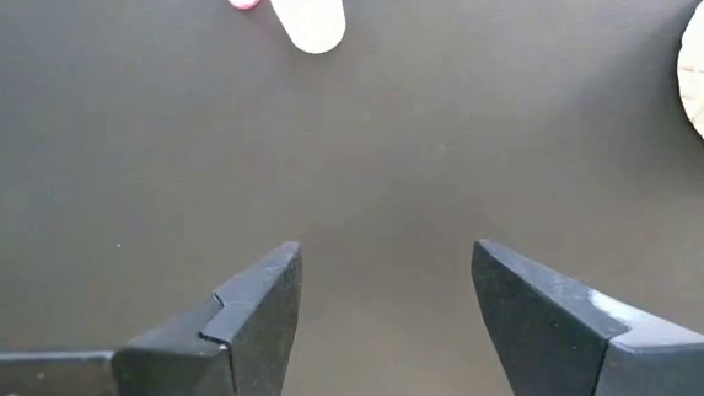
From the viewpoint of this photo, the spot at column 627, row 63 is 0.22 meters away.
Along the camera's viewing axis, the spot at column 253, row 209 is 0.23 meters out.
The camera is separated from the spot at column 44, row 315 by 0.24 meters.
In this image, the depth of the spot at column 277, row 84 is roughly 0.23 meters.
